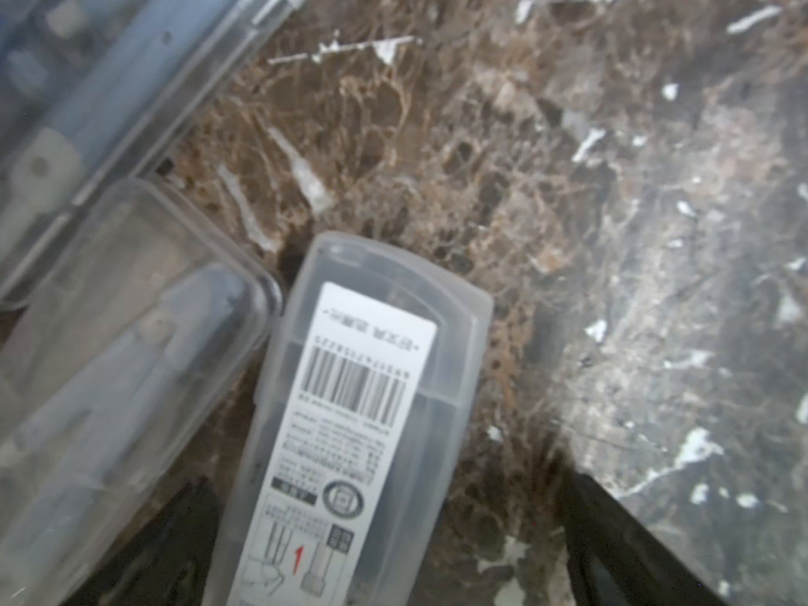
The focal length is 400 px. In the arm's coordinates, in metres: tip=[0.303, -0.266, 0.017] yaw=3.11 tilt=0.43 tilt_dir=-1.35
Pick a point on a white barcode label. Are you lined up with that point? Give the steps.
White barcode label: pixel (359, 404)
Going straight down, the gripper lands at: (389, 498)
Error right in the picture ~ -0.005 m
Error up in the picture ~ 0.026 m
Picture right, in the arm's axes = (cos(yaw), sin(yaw)) = (cos(3.11), sin(3.11)) = (-1.000, 0.032)
Picture up, in the arm's axes = (-sin(yaw), cos(yaw)) = (-0.032, -1.000)
Move = error right * picture right + error up * picture up = -0.005 * (-1.000, 0.032) + 0.026 * (-0.032, -1.000) = (0.004, -0.026) m
Goal = tip + move = (0.303, -0.266) + (0.004, -0.026) = (0.307, -0.292) m
Length of the move = sqrt(0.004**2 + (-0.026)**2) = 0.026 m
Lined up (within 0.02 m)? 0.026 >= 0.02, so no
